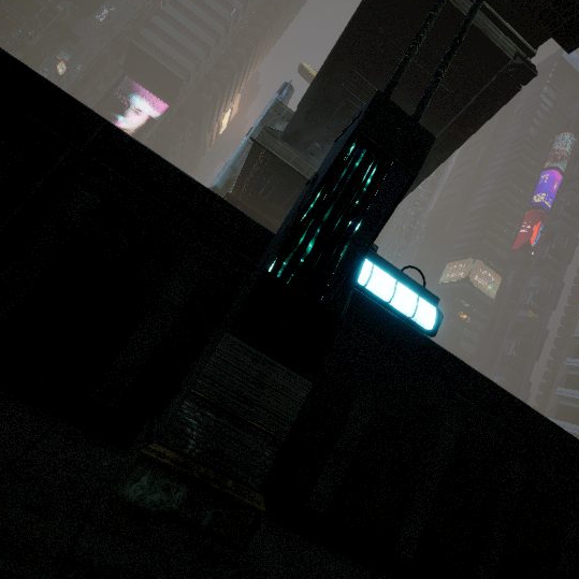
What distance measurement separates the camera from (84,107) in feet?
8.53

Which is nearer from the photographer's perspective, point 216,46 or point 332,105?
point 332,105

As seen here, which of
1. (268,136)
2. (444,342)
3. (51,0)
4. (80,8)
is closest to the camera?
(268,136)

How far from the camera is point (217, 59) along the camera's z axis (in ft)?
200

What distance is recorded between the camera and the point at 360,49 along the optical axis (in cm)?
994

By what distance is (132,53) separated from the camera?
5131 centimetres

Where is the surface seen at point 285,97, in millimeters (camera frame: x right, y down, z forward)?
(-263, -10732, 18740)

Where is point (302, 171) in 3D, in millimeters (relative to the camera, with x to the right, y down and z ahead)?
(458, -4383, 12530)

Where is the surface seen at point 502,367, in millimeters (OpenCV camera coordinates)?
(42999, 15692, 71241)

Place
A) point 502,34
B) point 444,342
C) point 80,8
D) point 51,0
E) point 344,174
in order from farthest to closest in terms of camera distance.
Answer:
1. point 444,342
2. point 80,8
3. point 51,0
4. point 502,34
5. point 344,174

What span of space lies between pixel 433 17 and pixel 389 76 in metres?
8.53

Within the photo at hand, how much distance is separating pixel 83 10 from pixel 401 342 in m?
78.9

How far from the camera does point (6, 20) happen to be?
49552 mm

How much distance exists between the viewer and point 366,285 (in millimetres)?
3200

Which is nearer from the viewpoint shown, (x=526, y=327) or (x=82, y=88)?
(x=82, y=88)

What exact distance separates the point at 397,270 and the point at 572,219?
328 feet

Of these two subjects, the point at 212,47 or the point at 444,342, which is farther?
the point at 444,342

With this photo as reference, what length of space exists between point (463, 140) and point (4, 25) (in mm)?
70825

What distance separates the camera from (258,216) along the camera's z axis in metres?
18.6

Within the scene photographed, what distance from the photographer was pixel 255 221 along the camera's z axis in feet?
9.73

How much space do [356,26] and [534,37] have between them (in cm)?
477

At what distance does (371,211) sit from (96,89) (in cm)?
6872

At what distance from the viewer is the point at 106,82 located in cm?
5514
